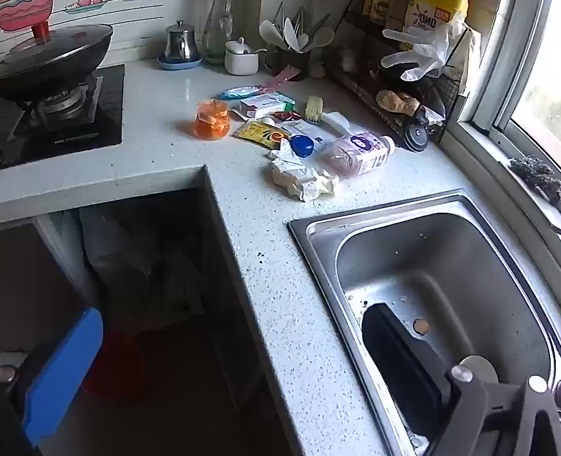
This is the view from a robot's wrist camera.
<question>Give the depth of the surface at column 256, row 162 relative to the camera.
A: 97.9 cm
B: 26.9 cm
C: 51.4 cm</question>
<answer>C</answer>
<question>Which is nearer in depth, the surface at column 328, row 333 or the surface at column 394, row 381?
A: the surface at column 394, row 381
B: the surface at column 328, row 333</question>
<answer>A</answer>
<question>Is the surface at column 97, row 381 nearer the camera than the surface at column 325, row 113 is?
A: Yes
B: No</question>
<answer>B</answer>
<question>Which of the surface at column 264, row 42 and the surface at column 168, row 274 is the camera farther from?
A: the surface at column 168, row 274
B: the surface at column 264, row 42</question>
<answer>A</answer>
